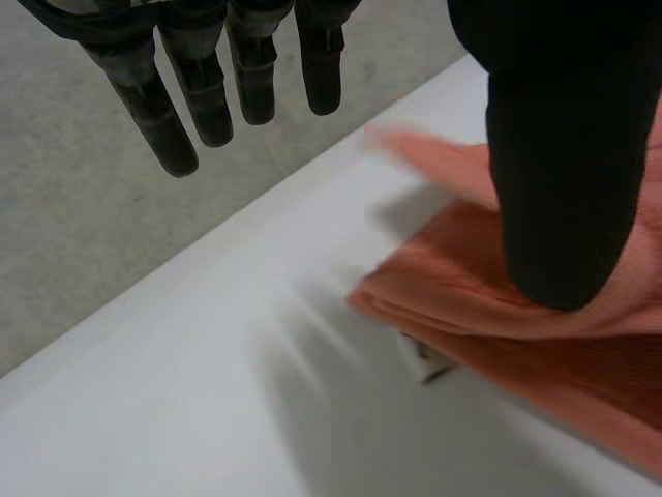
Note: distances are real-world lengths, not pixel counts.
est. distance point <44, 445> to point <224, 401> = 0.186m
point <91, 354> depth (from camera) = 0.435m
point <224, 401> depth estimate = 0.243m
